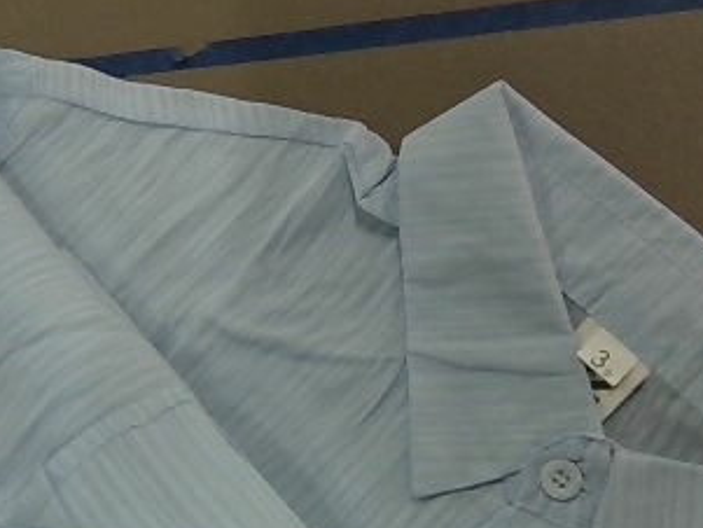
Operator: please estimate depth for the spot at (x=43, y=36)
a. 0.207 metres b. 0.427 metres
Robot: b. 0.427 metres
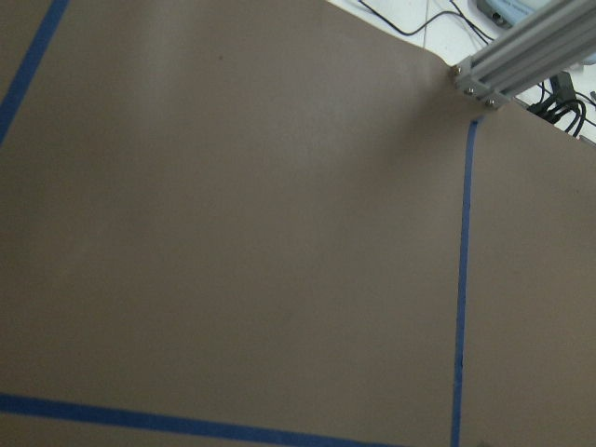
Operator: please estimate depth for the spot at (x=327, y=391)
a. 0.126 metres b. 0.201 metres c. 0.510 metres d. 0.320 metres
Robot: d. 0.320 metres
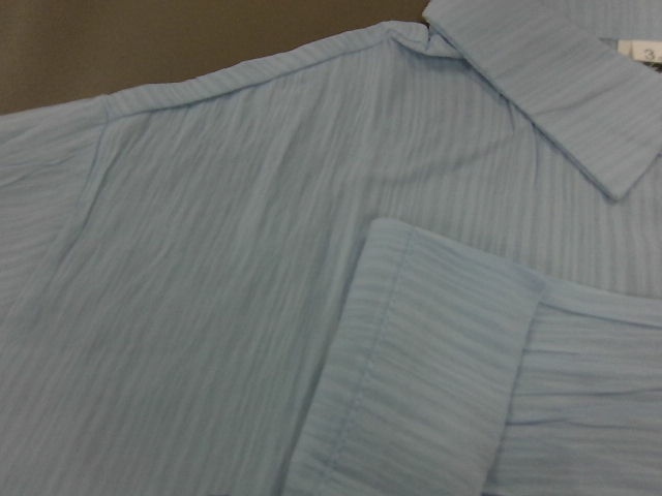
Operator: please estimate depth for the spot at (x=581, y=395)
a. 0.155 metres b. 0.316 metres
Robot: a. 0.155 metres
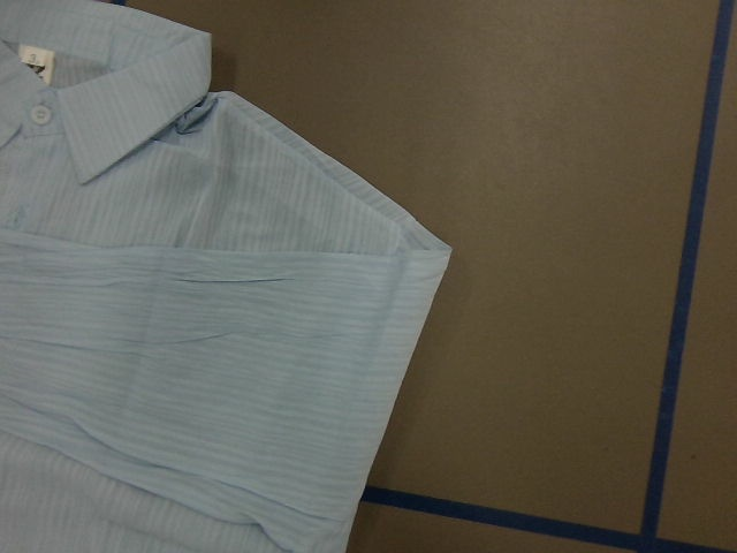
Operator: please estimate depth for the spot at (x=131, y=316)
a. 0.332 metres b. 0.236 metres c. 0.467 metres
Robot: a. 0.332 metres
